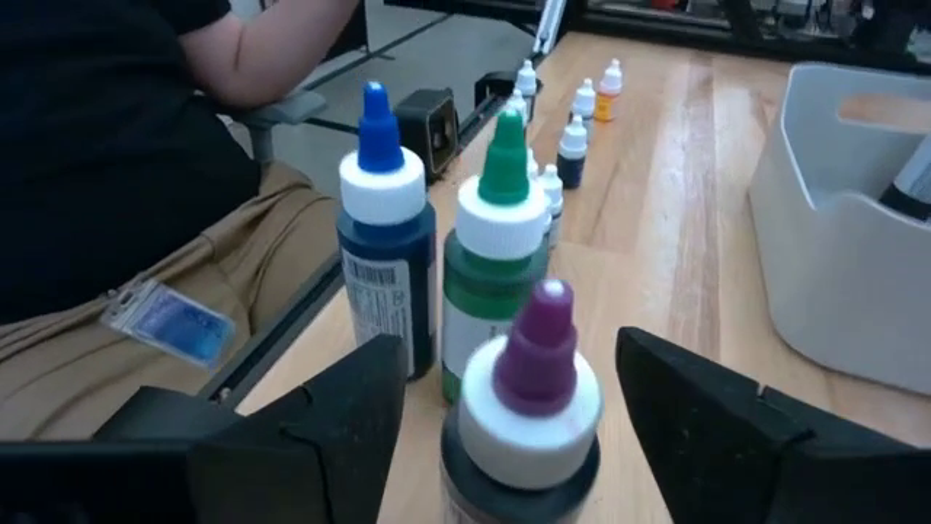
What forward advance puts the fingertips level with the larger bottles at (502, 248)? Reply in plain English.
Answer:
Around 0.036 m forward.
Relative to the gripper's current aim, how far over and up or down is the larger bottles at (502, 248)? Reply in plain English.
Answer:
I'd say 0.000 m left and 0.011 m up.
